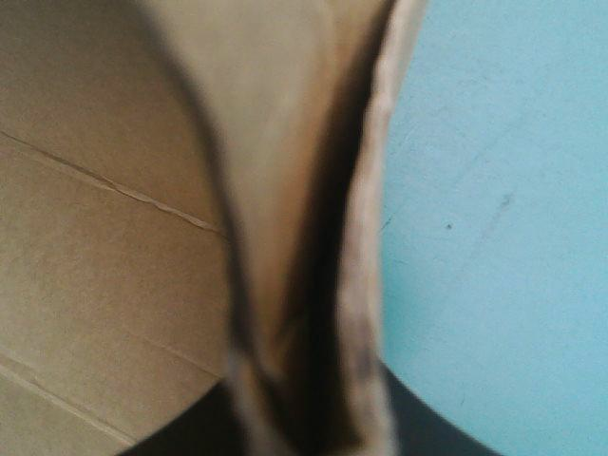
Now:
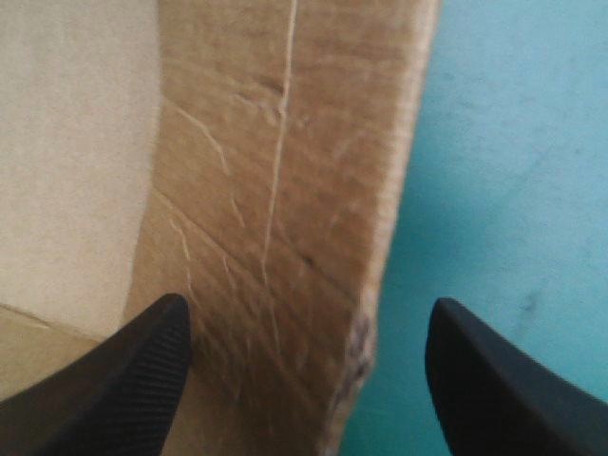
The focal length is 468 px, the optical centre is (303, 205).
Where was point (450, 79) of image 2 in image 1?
[485, 54]
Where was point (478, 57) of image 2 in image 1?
[503, 45]
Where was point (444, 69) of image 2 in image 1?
[482, 48]
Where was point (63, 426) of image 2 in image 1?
on the gripper
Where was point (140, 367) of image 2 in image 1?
on the gripper
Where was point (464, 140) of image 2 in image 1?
[488, 89]
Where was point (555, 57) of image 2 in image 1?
[546, 52]
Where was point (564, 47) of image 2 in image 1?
[551, 48]
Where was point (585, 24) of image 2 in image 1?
[564, 38]
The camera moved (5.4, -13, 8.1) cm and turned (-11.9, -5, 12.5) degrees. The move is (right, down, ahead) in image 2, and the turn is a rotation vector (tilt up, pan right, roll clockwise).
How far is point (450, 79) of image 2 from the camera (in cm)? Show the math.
In image 1: (485, 54)
Lens distortion: small
Without the rotation = (485, 54) rotated by (11.9, 5, -12.5) degrees = (502, -119)
Disparity in y = -119 - 79 = -198 px
Pixels from centre = -119 - 205 = -324 px
Depth = (focal length · move down - pixels from centre · move ahead) / disparity = (468 · (-13) - (-324) · 8.1) / (-198) = (-6084 - (-2624.4)) / (-198) = -3459.6 / (-198) = 17.5 cm
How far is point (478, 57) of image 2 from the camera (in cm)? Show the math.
In image 1: (503, 45)
Lens distortion: small
Without the rotation = (503, 45) rotated by (11.9, 5, -12.5) degrees = (522, -136)
Disparity in y = -136 - 57 = -193 px
Pixels from centre = -136 - 205 = -341 px
Depth = (focal length · move down - pixels from centre · move ahead) / disparity = (468 · (-13) - (-341) · 8.1) / (-193) = (-6084 - (-2762.1)) / (-193) = -3321.9 / (-193) = 17.2 cm
